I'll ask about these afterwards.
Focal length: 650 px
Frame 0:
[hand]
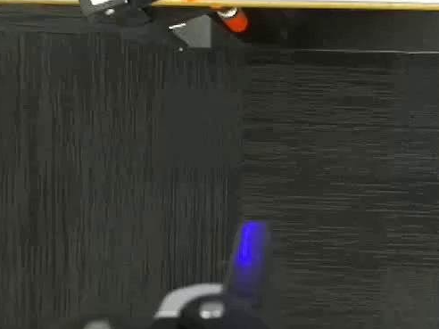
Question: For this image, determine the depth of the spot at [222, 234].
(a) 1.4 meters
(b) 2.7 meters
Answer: (a) 1.4 meters

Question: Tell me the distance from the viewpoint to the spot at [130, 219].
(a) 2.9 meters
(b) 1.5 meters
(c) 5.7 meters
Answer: (b) 1.5 meters

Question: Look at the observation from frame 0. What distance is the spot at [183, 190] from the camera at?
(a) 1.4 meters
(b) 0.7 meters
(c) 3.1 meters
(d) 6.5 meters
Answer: (a) 1.4 meters

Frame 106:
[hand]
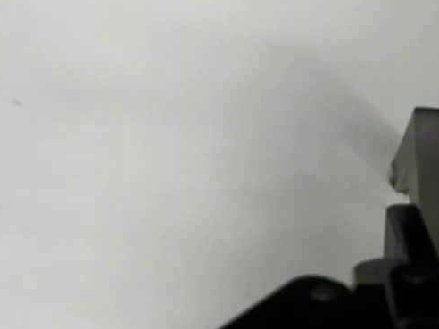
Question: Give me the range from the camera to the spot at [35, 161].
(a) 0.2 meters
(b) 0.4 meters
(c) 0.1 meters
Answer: (a) 0.2 meters

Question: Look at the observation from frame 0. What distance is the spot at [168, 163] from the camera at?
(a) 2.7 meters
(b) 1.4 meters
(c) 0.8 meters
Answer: (b) 1.4 meters

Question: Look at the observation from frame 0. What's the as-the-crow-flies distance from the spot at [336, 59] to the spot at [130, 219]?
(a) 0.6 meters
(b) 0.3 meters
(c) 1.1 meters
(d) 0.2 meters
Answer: (a) 0.6 meters

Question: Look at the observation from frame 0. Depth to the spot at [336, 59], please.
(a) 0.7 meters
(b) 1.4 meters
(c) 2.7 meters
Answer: (b) 1.4 meters

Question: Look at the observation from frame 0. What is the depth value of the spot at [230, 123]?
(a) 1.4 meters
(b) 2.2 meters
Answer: (a) 1.4 meters

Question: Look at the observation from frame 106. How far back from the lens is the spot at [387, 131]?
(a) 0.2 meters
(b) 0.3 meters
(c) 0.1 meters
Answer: (a) 0.2 meters

